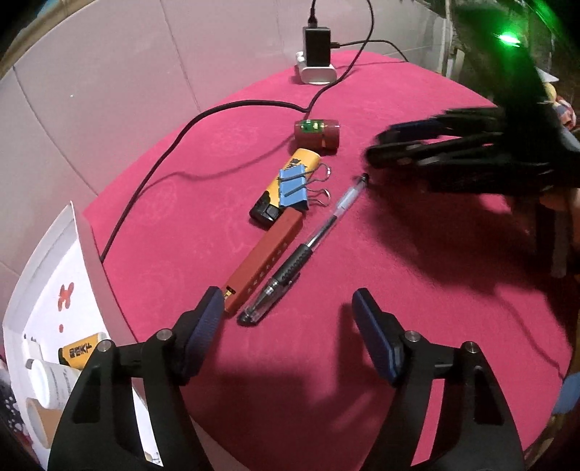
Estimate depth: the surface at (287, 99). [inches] 10 in.
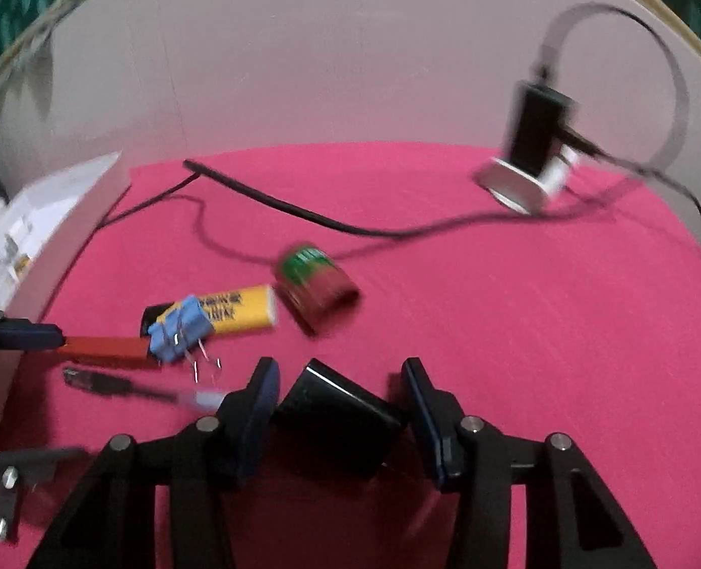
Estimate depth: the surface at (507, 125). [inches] 11 in.
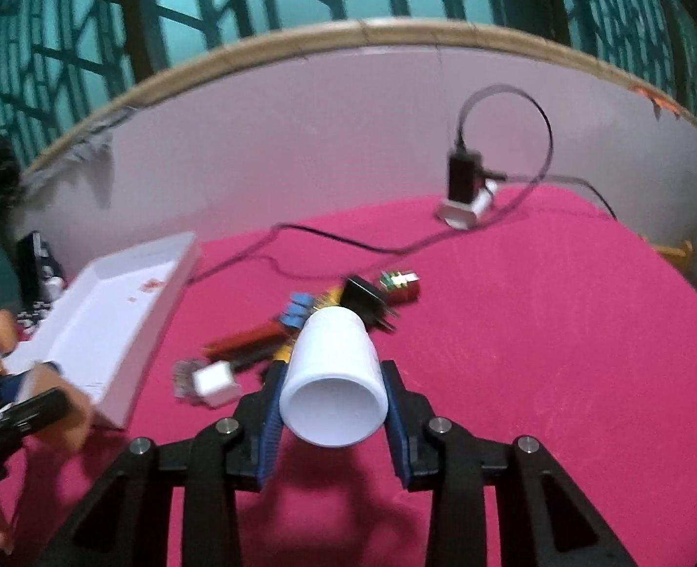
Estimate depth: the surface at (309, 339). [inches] 5 in.
